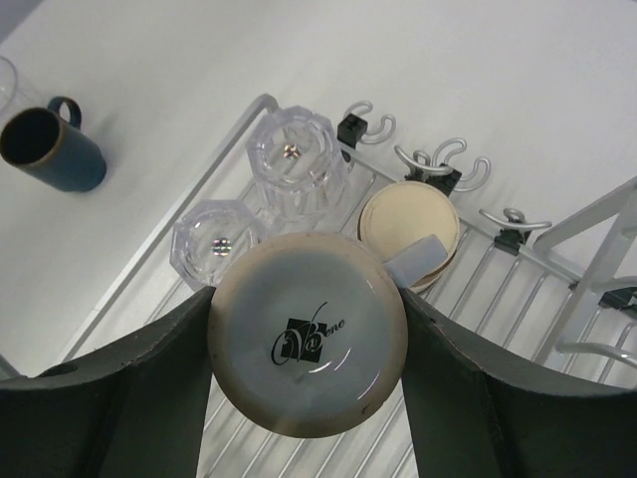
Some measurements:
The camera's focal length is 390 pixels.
Prompt: distance from camera to the table at [498, 60]?
Response: 42.5cm

Prompt: Give the depth of the tan-and-brown cup at [408, 213] relative to the camera.
Response: 25.5cm

Prompt: What's the camera depth reading for the pale blue cup at [310, 300]?
Response: 13.2cm

Prompt: How much distance separates the camera from pixel [21, 131]?
Response: 37.6cm

